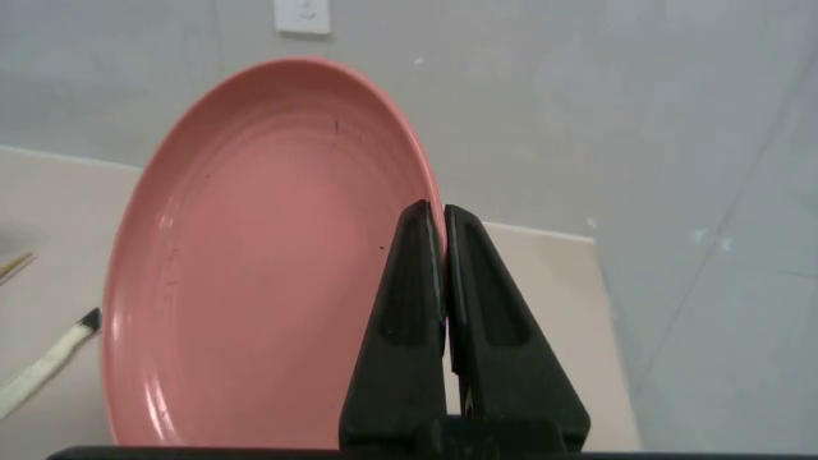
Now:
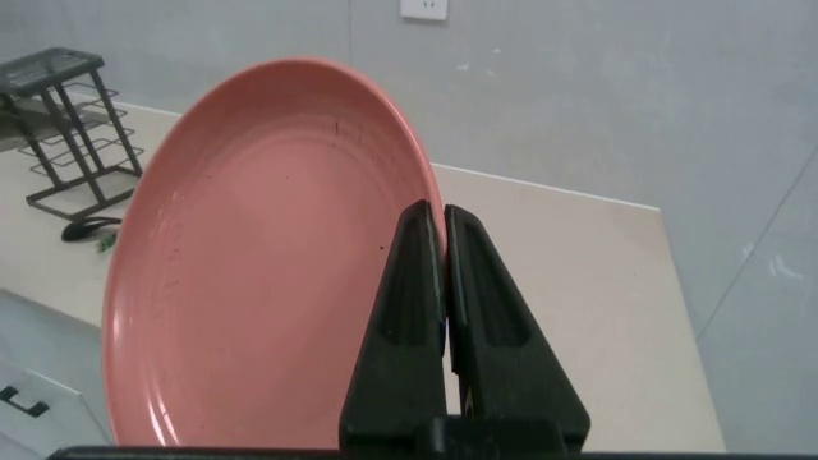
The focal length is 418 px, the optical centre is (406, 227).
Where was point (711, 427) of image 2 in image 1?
out of view
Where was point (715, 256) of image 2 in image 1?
[661, 281]
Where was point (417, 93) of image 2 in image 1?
hidden
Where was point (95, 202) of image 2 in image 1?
out of view
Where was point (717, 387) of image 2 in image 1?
[675, 417]
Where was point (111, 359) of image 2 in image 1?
moved
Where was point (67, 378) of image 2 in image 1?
out of view
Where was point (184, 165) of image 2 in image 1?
moved
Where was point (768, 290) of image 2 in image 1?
[721, 315]
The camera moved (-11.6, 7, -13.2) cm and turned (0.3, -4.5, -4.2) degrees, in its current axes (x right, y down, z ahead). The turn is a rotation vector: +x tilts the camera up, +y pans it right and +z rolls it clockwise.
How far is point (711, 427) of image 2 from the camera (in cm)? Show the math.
In image 1: out of view, so can't triangulate
Depth by eye ~ 43.3 cm
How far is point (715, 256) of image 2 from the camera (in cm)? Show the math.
In image 1: (661, 281)
Lens distortion: small
Without the rotation = (661, 281) rotated by (-0.3, 4.5, 4.2) degrees = (704, 307)
Parallax in y = 307 - 256 = 51 px
Pixels from centre = 307 - 227 = 80 px
Depth = (focal length * move down - pixels from centre * move ahead) / parallax = (418 * 7 - 80 * (-13.2)) / 51 = (2926 - (-1056)) / 51 = 3982 / 51 = 78.1 cm
